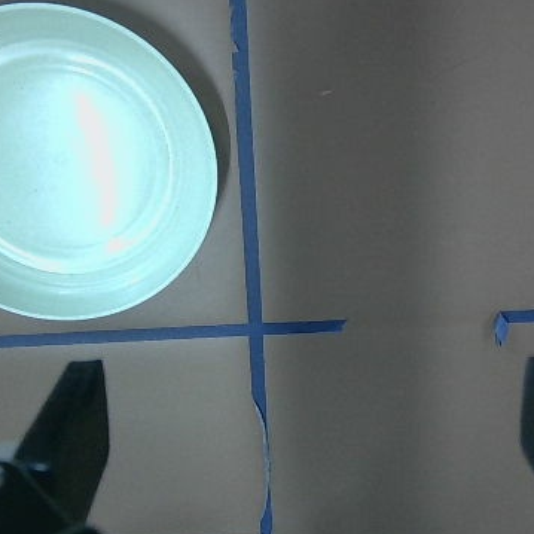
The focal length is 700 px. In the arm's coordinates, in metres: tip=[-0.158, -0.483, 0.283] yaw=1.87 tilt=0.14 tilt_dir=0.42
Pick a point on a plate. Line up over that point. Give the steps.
Plate: pixel (51, 174)
Going straight down, the gripper lands at: (282, 111)
Offset right in the image ≈ -0.145 m
Offset up in the image ≈ -0.036 m
Image right, in the arm's axes = (cos(yaw), sin(yaw)) = (cos(1.87), sin(1.87)) = (-0.295, 0.956)
Image up, in the arm's axes = (-sin(yaw), cos(yaw)) = (-0.956, -0.295)
Move = offset right × image right + offset up × image up = -0.145 × (-0.295, 0.956) + (-0.036) × (-0.956, -0.295) = (0.077, -0.128) m
Goal = tip + move = (-0.158, -0.483) + (0.077, -0.128) = (-0.081, -0.611) m
Distance to move = √(0.077² + (-0.128)²) = 0.149 m
Lined up already (within 0.02 m)? 0.149 ≥ 0.02, so no
